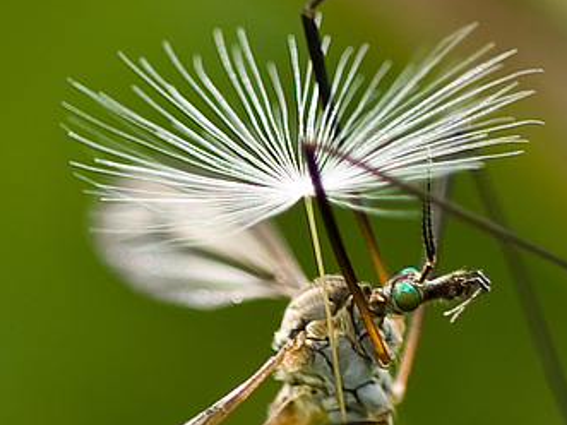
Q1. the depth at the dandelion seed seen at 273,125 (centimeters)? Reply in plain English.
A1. Relative to the camera, the dandelion seed seen at 273,125 sits at a depth of 4.7 centimeters.

